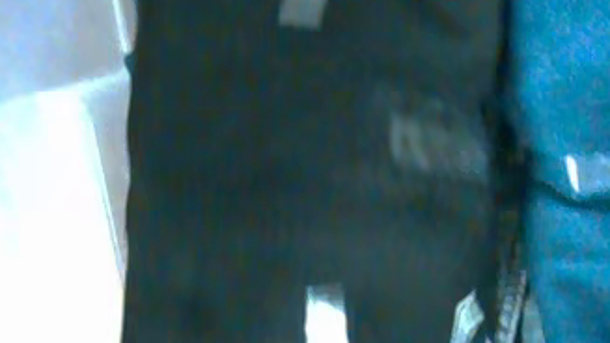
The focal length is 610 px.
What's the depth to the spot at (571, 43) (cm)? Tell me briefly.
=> 20.2 cm or so.
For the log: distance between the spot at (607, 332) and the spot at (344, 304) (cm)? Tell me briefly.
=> Around 10.2 cm, point to point.
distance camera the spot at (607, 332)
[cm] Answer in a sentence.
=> It's roughly 21.4 cm from the lens.
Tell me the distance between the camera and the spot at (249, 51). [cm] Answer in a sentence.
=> That's 19.0 cm.
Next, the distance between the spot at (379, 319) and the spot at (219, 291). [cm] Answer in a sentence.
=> They're about 5.1 cm apart.
